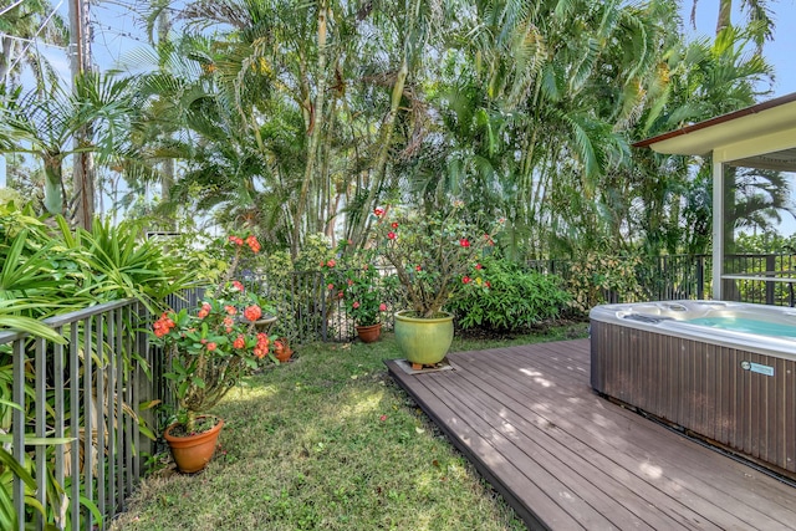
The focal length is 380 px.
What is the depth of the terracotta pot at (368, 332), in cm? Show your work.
Edges: (355, 330), (381, 330)
Actual size ≈ 36.2 cm
Size in the image = 381 - 355 = 26 px
Depth = focal length × actual size / size in the image = 380 × 36.2 / 26 = 529.1 cm
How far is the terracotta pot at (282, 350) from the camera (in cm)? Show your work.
Edges: (283, 337), (283, 362)
Actual size ≈ 29.9 cm
Size in the image = 362 - 337 = 25 px
Depth = focal length × actual size / size in the image = 380 × 29.9 / 25 = 454.5 cm
